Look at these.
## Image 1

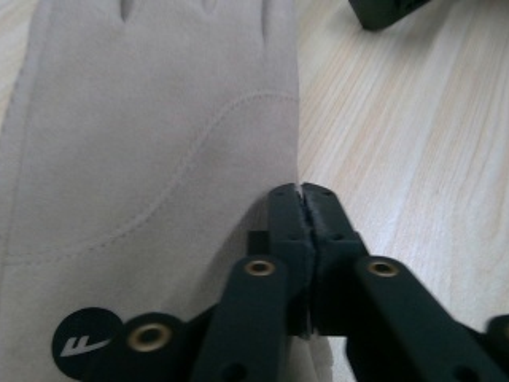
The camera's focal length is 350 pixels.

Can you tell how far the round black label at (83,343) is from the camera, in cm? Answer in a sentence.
The round black label at (83,343) sits about 8.9 centimetres away.
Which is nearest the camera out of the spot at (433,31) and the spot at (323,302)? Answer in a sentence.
The spot at (323,302) is nearer.
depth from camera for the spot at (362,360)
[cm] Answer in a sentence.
It's 6.9 centimetres away.
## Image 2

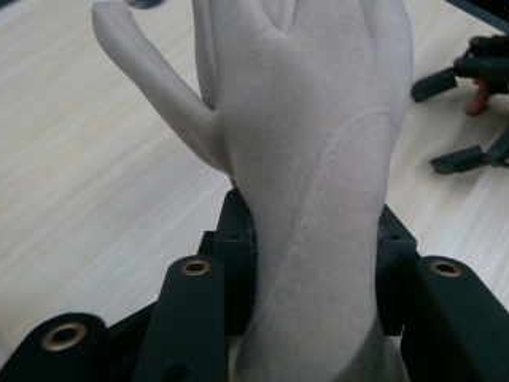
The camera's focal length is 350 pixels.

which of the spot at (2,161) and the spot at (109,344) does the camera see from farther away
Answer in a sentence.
I think the spot at (2,161).
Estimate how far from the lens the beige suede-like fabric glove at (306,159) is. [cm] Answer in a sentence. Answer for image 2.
That's 7.8 centimetres.
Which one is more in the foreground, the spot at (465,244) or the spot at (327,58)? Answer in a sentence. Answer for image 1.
It looks like the spot at (465,244) is nearer.
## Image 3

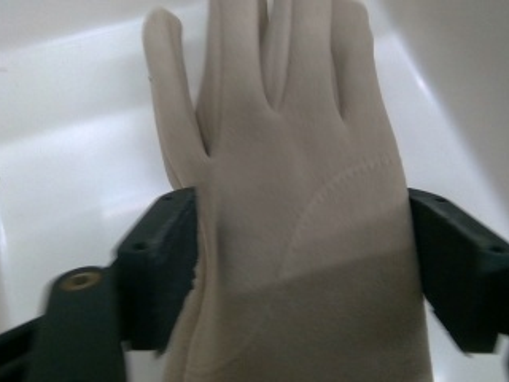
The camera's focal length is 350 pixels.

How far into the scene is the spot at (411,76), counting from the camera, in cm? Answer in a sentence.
I'd say 19.1 centimetres.
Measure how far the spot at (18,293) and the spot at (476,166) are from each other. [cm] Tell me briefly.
22.5 centimetres or so.
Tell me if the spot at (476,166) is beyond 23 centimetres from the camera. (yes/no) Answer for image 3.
no
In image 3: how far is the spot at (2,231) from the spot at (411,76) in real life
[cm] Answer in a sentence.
It comes to 22.3 centimetres.
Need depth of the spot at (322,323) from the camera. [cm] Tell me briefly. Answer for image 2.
Somewhere near 7.3 centimetres.
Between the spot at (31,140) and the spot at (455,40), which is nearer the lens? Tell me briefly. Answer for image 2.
The spot at (31,140).
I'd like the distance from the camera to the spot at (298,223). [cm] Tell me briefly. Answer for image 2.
About 7.7 centimetres from the camera.
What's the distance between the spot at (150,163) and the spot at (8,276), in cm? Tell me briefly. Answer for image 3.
Estimated: 7.9 centimetres.
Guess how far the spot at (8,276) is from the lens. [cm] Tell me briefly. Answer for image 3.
Estimated at 15.8 centimetres.
